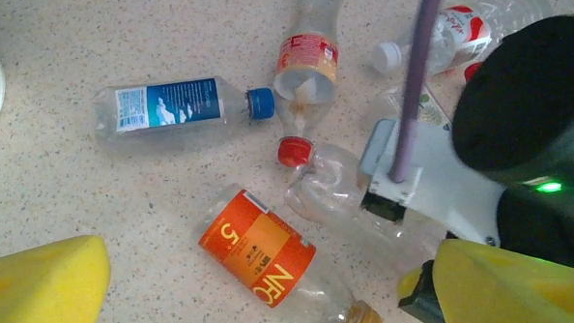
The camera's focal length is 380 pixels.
To keep the blue-labelled bottle @ x=173, y=106 from colliding with the cream-labelled bottle @ x=310, y=53, which sideways direction in the image should it not be moved, right or left?
A: left
B: right
B: right
In the camera's image, would moving the cream-labelled bottle @ x=310, y=53 straight to the right head it toward the blue-labelled bottle @ x=173, y=106?
A: no
B: yes
A: no
In a top-to-bottom list of what's in the photo, would the orange-labelled bottle @ x=257, y=249 be placed after the blue-labelled bottle @ x=173, y=106?
A: no
B: yes
B: yes
